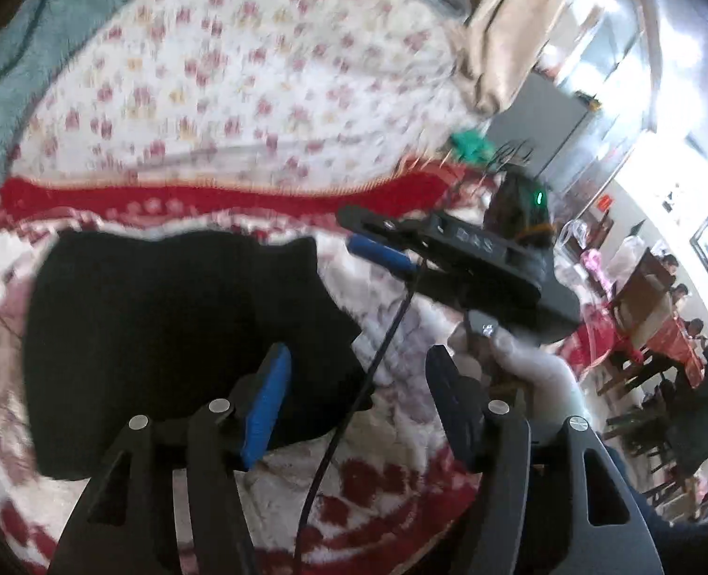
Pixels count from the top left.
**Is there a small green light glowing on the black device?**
Yes, a small green light is glowing on it.

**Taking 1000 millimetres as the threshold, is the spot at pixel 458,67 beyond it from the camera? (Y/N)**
N

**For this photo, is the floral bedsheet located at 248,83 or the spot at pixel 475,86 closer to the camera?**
the floral bedsheet located at 248,83

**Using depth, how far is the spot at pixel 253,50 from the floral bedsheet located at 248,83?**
approx 68 millimetres

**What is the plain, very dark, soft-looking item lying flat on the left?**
It is a piece of dark fabric, possibly a garment.

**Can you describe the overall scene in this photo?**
An indoor room is seen at a tilt, with patterned fabrics spread out and a dark piece of cloth lying on top of them. Black gripper parts, some with blue pads, are in the foreground, and a hand is holding a black device. Chairs and people can be seen in the background on the right.

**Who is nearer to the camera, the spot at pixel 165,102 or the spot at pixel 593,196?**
The spot at pixel 165,102 is nearer.

